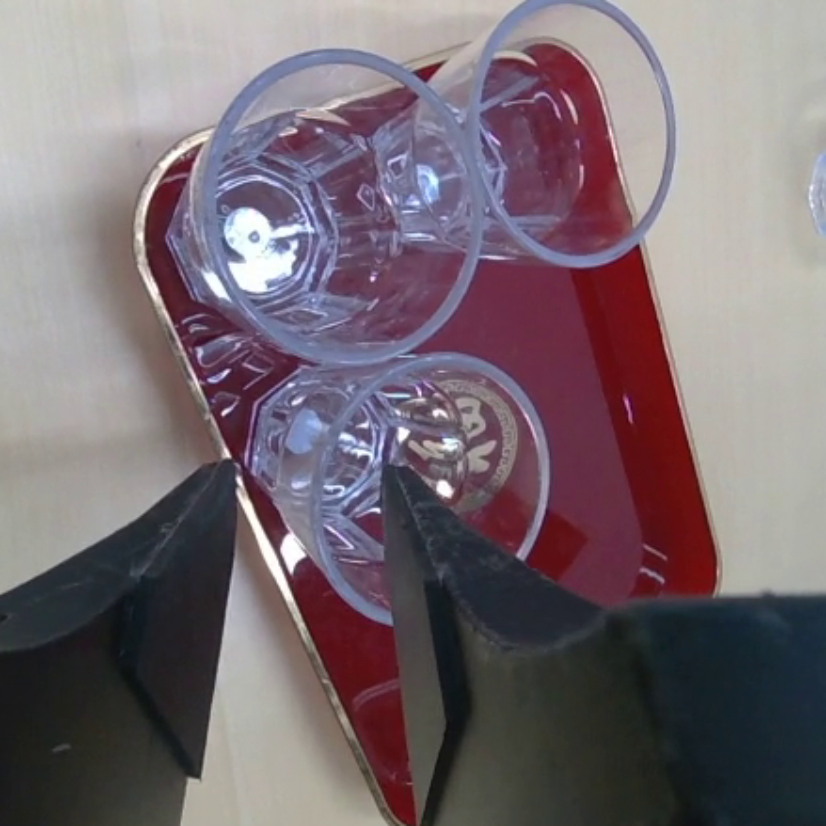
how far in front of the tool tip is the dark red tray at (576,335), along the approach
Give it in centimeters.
10.5 cm
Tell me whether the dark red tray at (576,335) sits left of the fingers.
nope
